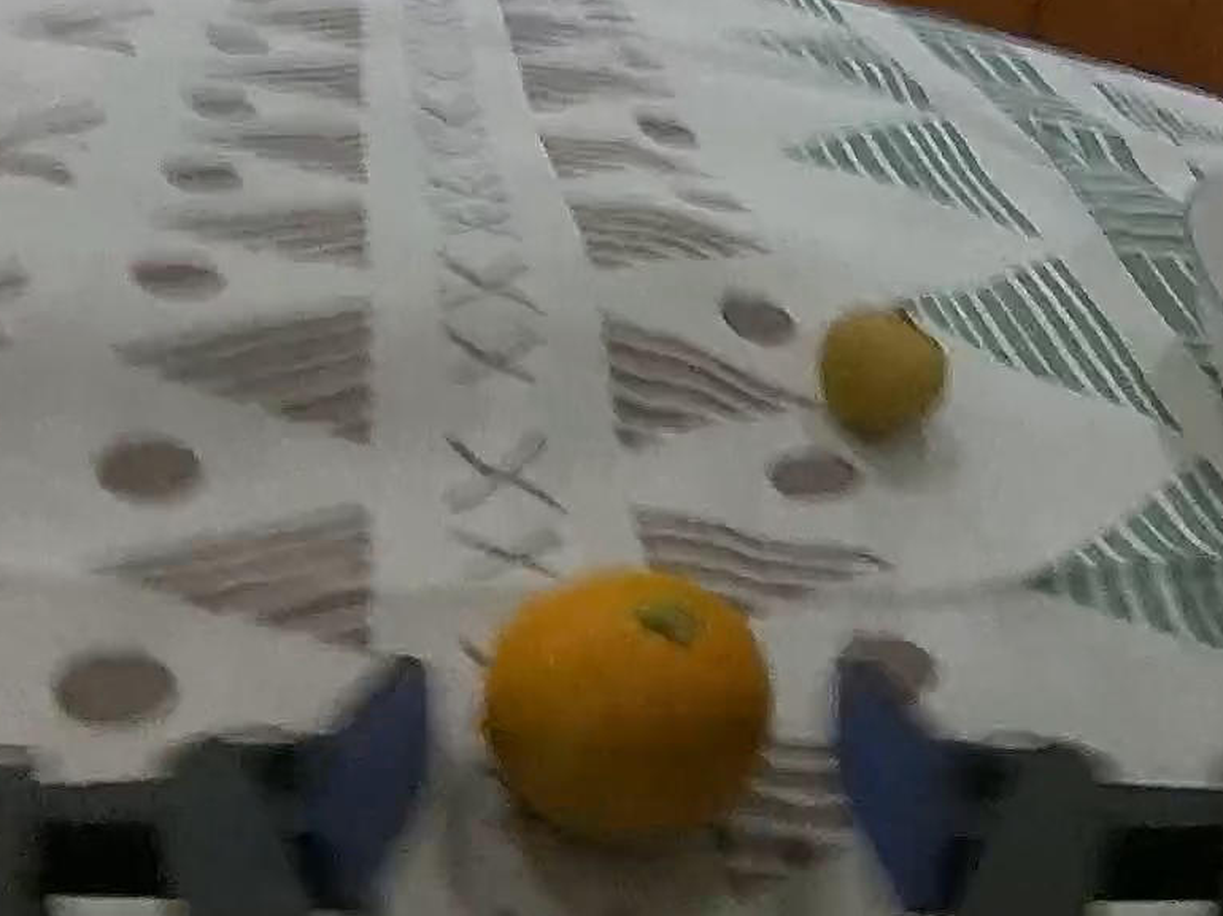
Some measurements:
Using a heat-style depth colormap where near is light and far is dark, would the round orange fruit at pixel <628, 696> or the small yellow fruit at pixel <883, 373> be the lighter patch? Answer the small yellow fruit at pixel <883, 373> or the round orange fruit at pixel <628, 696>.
the round orange fruit

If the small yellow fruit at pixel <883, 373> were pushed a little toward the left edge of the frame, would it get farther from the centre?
no

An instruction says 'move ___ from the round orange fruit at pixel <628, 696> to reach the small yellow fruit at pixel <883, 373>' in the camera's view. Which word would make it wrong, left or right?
left

